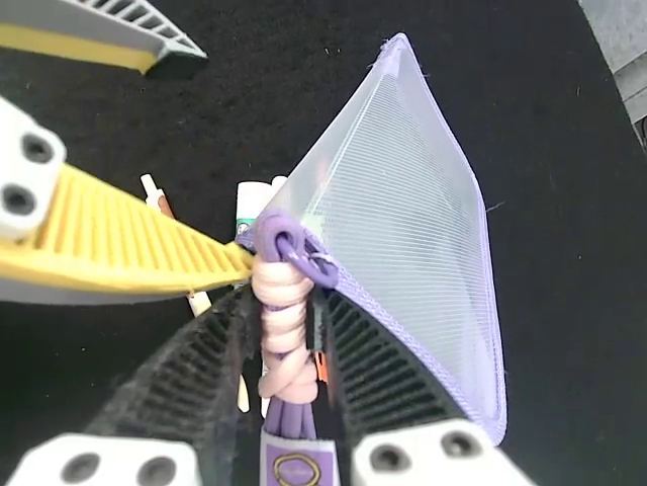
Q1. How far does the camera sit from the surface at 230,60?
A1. 0.287 m

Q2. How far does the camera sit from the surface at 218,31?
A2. 0.286 m

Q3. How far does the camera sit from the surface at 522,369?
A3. 0.326 m

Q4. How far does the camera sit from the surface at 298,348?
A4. 0.127 m

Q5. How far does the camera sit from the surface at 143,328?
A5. 0.257 m

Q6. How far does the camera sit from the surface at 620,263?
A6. 0.363 m

